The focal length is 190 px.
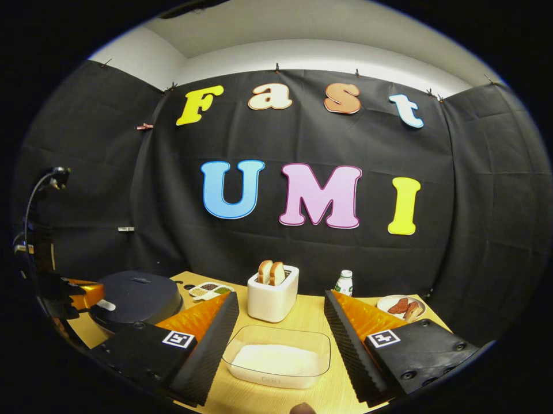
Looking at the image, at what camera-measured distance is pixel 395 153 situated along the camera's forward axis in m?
0.773

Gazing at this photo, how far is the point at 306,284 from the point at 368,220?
18.23 inches

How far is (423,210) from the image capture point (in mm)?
734

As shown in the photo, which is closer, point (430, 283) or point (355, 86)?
point (430, 283)

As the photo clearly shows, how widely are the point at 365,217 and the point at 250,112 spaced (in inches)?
33.72

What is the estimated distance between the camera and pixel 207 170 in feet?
2.816

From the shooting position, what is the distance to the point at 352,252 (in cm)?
79.0

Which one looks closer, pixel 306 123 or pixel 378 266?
pixel 378 266

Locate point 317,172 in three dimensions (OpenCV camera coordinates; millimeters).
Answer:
(188, -182, 832)

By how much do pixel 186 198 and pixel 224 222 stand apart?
0.247 meters

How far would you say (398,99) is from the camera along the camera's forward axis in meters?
0.769

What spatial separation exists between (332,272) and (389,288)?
1.164 feet

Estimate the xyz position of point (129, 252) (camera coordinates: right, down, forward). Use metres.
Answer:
(-0.842, 0.284, 0.767)

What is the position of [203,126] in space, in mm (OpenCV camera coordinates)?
(-400, -498, 862)

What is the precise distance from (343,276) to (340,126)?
79.0 cm

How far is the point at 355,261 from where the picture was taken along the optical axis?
2.577 ft

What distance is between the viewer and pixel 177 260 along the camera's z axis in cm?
85.3

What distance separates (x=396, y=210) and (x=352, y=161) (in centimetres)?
35.0

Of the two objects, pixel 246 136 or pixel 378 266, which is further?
pixel 246 136

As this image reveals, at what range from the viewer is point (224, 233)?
879 mm

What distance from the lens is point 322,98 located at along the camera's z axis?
846 millimetres
